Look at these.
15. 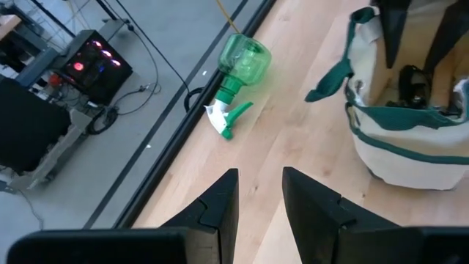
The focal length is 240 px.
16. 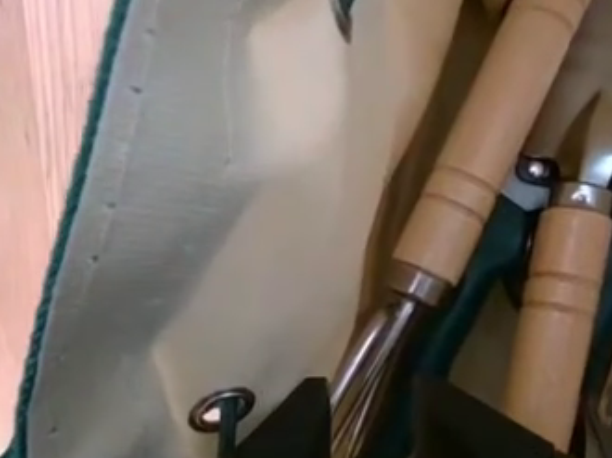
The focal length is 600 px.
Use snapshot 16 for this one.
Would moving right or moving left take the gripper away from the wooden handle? left
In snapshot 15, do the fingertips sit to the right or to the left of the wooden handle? left
